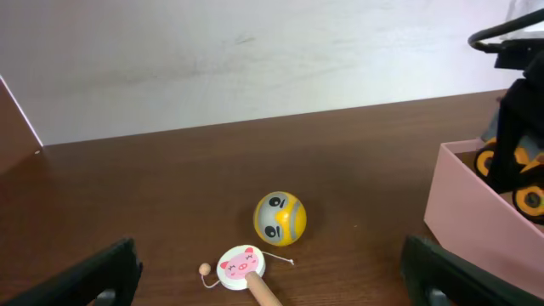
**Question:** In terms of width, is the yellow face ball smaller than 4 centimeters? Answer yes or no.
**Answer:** no

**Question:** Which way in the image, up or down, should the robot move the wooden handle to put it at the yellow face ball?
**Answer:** up

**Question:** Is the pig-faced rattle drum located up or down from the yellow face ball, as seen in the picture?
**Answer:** down

